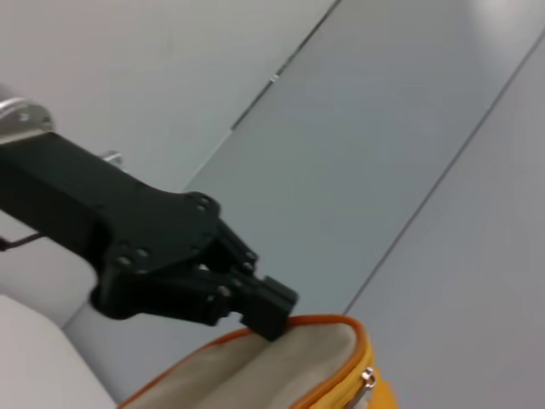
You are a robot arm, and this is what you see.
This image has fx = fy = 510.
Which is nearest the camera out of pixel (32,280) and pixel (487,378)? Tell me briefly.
Pixel (487,378), it seems.

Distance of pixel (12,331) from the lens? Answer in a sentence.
I'd say 61.0 cm.

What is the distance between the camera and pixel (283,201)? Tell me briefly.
Depth: 72.1 cm.

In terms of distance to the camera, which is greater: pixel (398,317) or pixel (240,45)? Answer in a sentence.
That would be pixel (240,45).

